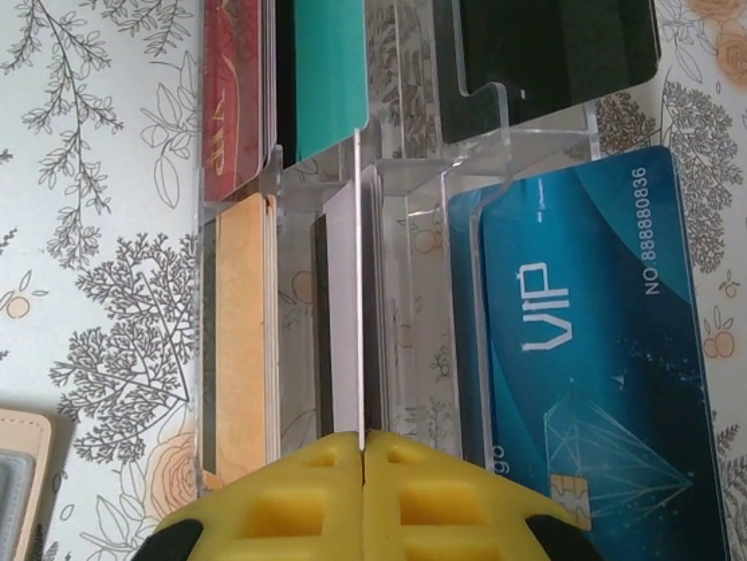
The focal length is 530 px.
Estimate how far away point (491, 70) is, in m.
0.13
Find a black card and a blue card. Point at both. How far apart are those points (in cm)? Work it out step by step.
Black card: at (546, 19), depth ≈ 12.6 cm
Blue card: at (593, 342), depth ≈ 11.4 cm
Gap across the image ≈ 7.7 cm
Depth gap = 12.6 - 11.4 = 1.2 cm
Distance = √(gap across the image² + depth gap²) = √(7.7² + 1.2²) = 7.8 cm
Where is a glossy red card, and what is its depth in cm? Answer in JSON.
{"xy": [232, 73], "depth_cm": 17.2}
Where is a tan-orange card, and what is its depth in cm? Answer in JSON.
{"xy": [242, 328], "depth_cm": 15.6}
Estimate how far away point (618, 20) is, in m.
0.12
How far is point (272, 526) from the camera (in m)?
0.07
